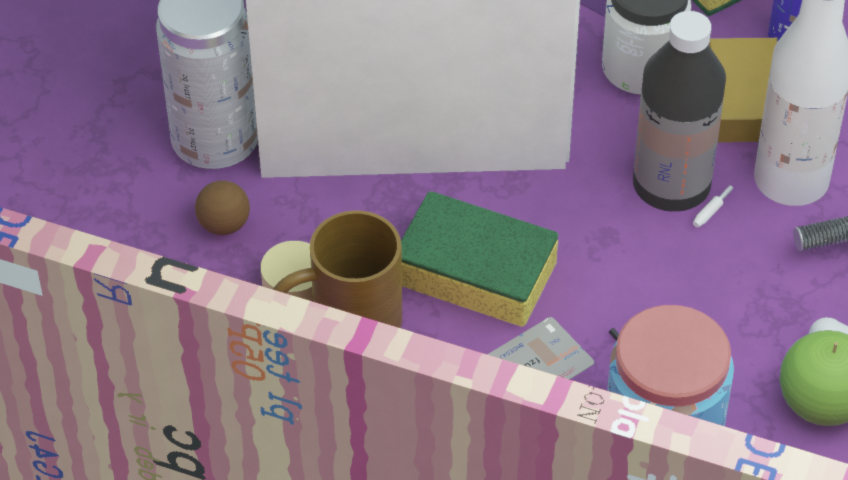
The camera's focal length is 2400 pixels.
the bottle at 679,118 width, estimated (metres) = 0.06
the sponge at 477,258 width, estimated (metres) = 0.08
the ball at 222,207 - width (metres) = 0.04
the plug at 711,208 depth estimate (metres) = 1.87
